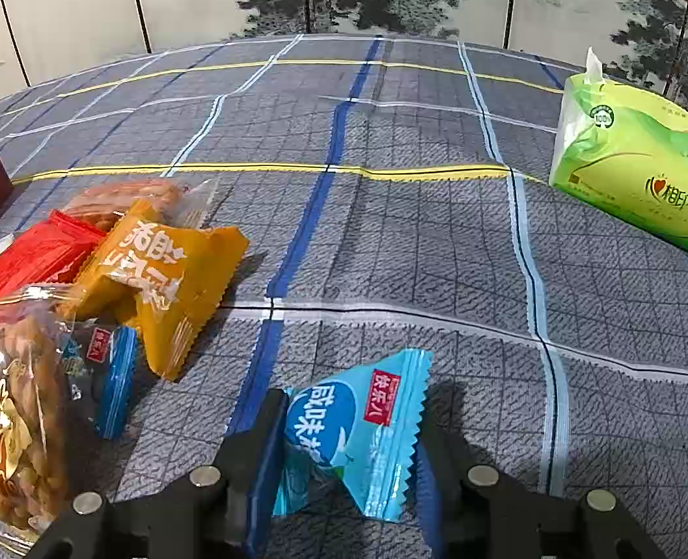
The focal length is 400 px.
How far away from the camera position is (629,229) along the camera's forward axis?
0.176 meters

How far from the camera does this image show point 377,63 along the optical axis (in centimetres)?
36.4

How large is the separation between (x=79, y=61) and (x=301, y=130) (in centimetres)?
118.9

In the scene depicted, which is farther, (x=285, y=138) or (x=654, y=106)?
(x=285, y=138)

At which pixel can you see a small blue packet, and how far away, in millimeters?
[105,382], 124 millimeters

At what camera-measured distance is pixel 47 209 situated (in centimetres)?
22.1

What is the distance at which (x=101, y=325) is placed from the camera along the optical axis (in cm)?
13.0

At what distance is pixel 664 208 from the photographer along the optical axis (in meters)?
0.165

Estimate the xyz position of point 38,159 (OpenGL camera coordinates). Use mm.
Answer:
(-288, 117, -285)

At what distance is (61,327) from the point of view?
11.1cm

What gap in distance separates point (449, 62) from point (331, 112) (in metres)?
0.191

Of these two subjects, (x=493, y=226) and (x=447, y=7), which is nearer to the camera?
(x=493, y=226)

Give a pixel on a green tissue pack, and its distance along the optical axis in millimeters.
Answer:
(655, 177), 161 millimeters

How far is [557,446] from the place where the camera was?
112 millimetres

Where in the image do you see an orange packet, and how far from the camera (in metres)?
[153,287], 0.129 metres

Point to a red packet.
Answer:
[10,287]

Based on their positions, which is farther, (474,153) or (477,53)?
(477,53)

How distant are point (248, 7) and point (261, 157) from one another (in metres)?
0.850

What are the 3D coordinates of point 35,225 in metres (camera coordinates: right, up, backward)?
(-0.167, 0.031, -0.169)

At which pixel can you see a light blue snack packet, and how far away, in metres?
(356, 431), 0.093 metres

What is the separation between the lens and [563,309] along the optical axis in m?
0.150

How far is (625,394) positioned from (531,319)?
51 millimetres
